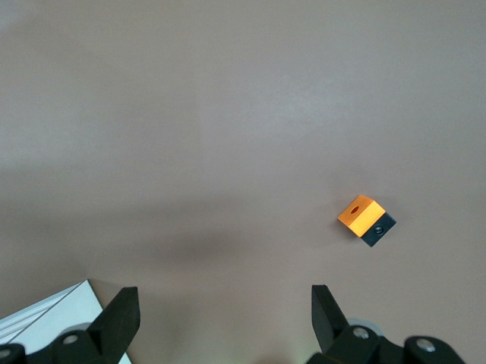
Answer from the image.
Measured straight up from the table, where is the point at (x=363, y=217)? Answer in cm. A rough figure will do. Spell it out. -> seven centimetres
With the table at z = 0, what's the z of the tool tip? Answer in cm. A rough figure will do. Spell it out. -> forty-eight centimetres
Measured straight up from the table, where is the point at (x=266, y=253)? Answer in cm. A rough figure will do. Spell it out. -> zero centimetres
